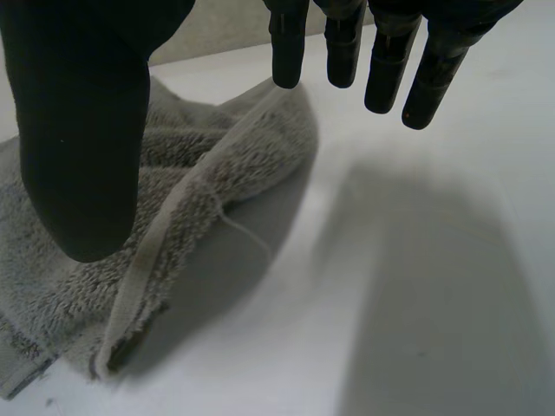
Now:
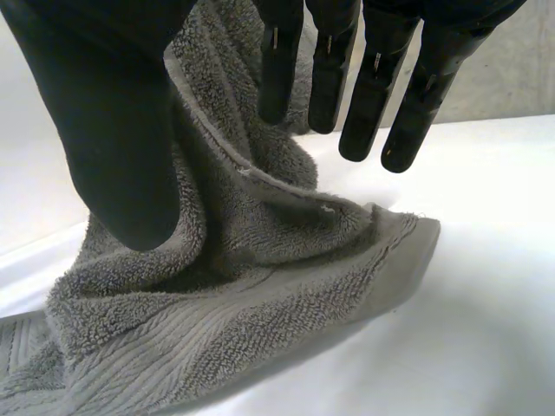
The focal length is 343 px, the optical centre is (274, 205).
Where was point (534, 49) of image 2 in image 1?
out of view
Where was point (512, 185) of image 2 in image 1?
[314, 84]
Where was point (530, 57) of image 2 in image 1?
out of view
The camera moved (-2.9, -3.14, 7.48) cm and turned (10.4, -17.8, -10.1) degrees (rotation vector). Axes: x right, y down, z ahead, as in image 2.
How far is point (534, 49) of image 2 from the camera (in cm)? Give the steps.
In image 1: out of view, so can't triangulate
Depth by eye ~ 49.6 cm
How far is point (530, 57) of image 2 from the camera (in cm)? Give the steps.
In image 1: out of view, so can't triangulate
Depth by eye ~ 50.2 cm
